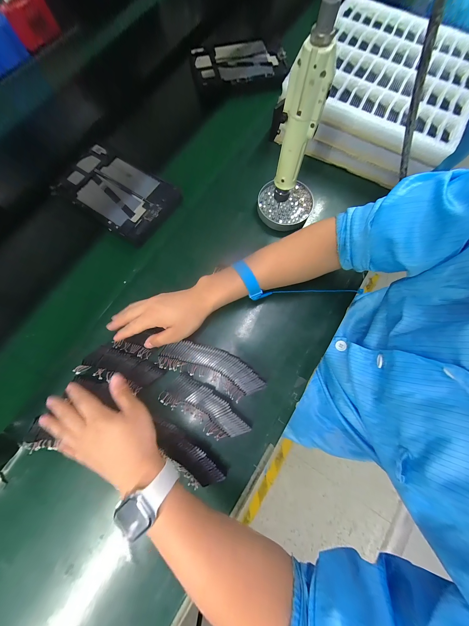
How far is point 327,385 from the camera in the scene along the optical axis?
392 millimetres

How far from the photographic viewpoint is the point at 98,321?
382 millimetres

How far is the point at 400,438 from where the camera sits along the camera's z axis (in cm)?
22.6

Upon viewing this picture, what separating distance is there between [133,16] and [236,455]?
118.5 centimetres

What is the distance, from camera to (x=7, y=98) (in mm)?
602

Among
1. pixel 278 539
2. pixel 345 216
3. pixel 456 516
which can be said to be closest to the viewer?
pixel 456 516

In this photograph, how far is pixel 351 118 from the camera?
0.353 m

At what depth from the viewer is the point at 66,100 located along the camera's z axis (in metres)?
0.697

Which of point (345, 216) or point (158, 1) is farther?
point (158, 1)

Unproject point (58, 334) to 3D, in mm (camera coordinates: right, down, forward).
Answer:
(-348, 43, 390)

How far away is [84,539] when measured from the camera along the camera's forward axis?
0.983 ft

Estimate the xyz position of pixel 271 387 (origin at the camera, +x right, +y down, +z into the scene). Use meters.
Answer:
(0.066, 0.131, 0.348)

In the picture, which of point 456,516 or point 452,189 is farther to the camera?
point 452,189

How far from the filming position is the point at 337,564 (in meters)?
0.215

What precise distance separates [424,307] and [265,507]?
112.2cm

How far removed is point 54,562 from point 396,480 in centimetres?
48.7

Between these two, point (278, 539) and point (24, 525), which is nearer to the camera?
point (24, 525)

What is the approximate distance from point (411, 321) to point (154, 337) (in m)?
0.362

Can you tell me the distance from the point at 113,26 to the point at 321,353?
1.095 metres

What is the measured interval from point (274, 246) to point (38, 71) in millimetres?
979

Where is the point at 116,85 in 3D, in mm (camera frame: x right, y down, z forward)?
(-430, -832, 721)

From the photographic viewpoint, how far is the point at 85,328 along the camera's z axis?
38.4 cm

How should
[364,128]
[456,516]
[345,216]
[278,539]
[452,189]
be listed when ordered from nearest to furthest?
[456,516], [452,189], [345,216], [364,128], [278,539]
